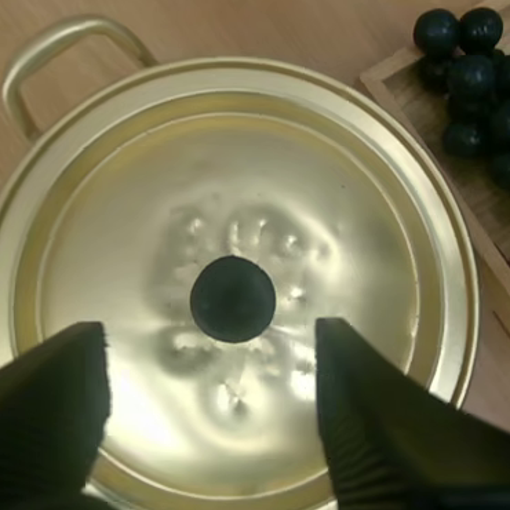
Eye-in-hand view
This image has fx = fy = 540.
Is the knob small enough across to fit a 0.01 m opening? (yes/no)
No
